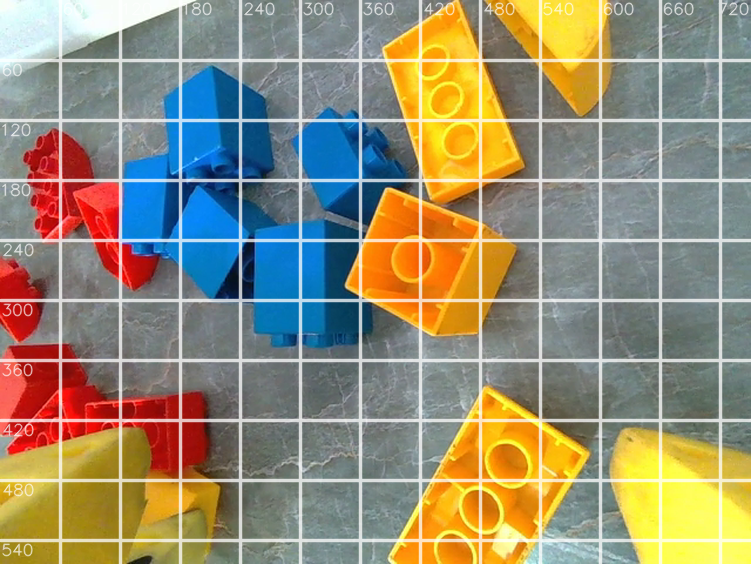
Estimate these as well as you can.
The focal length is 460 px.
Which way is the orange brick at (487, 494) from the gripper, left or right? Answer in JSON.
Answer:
{"answer": "right"}
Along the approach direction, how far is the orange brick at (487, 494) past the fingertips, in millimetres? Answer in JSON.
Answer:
{"answer_mm": 26}
